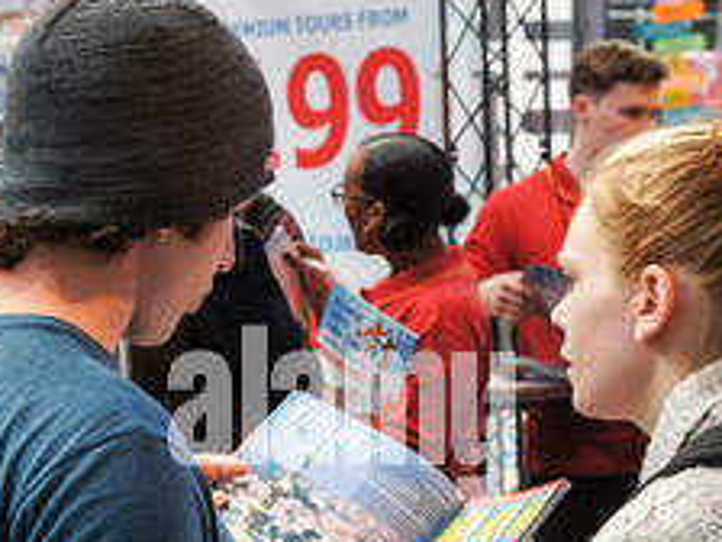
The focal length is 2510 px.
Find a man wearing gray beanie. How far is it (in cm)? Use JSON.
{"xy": [56, 504], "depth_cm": 213.5}
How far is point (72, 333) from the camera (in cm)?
223.2
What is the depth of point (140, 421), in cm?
215.9
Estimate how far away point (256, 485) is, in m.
2.660
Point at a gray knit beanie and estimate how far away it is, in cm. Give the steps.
Position in the image: (130, 114)
Opposite edges: (4, 130), (269, 98)
Apparent size = √((269 − 4)² + (130 − 98)²) = 267 px
Physical size ≈ 23.7 cm
Distance from the camera = focal length × physical size ÷ apparent size = 2510 × 23.7 ÷ 267 = 222.8 cm
